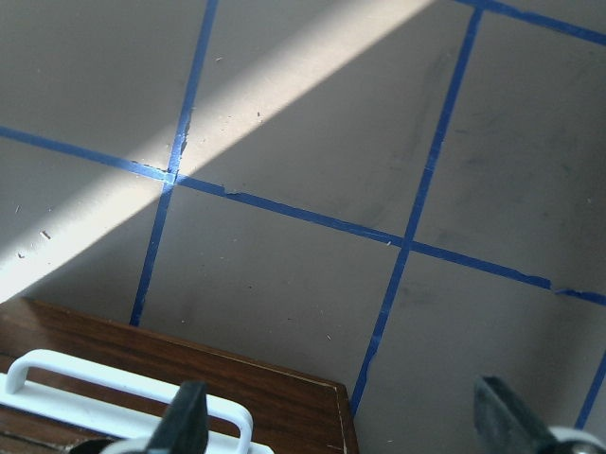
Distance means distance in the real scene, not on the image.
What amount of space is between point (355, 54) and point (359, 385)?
1.079 feet

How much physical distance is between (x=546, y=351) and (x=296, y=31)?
0.403 metres

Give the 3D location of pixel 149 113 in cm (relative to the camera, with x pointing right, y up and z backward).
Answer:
(-14.9, 11.1, -42.1)

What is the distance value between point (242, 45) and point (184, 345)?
29.4cm

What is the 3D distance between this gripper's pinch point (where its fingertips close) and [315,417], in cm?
24.2

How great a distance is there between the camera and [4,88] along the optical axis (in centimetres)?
42.0

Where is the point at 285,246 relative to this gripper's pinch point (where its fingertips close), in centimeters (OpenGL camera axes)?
(-3.1, 4.0, -27.6)

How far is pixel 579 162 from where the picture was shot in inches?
16.70

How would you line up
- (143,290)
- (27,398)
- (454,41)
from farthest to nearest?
(143,290)
(454,41)
(27,398)

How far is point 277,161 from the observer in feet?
1.398

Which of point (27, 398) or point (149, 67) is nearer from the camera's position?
point (27, 398)

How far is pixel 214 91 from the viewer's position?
0.418 meters

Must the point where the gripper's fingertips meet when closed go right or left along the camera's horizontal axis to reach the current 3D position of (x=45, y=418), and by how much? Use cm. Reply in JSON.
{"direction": "left", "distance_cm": 17.8}

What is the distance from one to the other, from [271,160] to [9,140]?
0.255 metres

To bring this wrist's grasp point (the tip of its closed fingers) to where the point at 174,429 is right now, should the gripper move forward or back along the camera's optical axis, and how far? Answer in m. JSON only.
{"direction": "back", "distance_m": 0.046}

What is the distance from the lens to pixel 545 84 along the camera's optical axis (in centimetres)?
41.5

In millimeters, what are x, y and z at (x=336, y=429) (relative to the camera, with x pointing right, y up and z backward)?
(27, -169, -369)

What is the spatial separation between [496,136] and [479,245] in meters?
0.106

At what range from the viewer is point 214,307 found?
44.5cm

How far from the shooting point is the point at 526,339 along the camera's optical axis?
447 millimetres

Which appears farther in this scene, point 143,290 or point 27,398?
point 143,290

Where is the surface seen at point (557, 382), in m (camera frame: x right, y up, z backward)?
(0.261, -0.159, -0.452)

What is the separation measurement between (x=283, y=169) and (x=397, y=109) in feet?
0.403

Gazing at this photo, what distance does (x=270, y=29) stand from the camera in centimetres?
41.1

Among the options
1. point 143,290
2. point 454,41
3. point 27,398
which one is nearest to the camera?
point 27,398

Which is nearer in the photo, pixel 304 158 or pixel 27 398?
pixel 27 398

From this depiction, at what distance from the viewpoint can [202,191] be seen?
0.430 m
